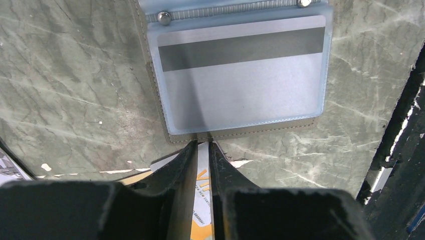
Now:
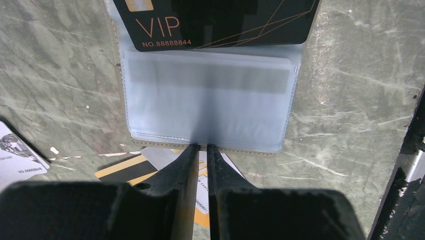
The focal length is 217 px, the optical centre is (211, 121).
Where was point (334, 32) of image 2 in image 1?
[336, 74]
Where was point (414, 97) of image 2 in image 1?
[383, 126]
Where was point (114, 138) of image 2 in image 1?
[122, 155]
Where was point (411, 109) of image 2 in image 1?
[380, 135]
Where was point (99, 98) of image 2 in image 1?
[116, 115]
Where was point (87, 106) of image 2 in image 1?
[101, 122]
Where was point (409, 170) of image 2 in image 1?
[373, 182]
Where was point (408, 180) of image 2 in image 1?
[372, 191]
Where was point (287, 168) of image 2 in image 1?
[283, 183]
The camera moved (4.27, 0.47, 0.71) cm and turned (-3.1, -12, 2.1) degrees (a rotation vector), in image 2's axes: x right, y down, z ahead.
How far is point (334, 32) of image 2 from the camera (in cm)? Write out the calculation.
In image 1: (336, 74)
Lens distortion: small
Without the rotation = (336, 74) rotated by (3.1, 12, -2.1) degrees = (406, 46)
Shift in x = 406 - 334 = 72 px
Pixels from centre = 406 - 211 = 195 px
Depth = (focal length · move right - pixels from centre · move ahead) / shift = (217 · 4.27 - 195 · 0.71) / 72 = (926.59 - 138.45) / 72 = 788.14 / 72 = 10.9 cm
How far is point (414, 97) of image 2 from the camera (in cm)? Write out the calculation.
In image 1: (383, 126)
Lens distortion: small
Without the rotation = (383, 126) rotated by (3.1, 12, -2.1) degrees = (473, 105)
Shift in x = 473 - 414 = 59 px
Pixels from centre = 473 - 211 = 262 px
Depth = (focal length · move right - pixels from centre · move ahead) / shift = (217 · 4.27 - 262 · 0.71) / 59 = (926.59 - 186.02) / 59 = 740.57 / 59 = 12.6 cm
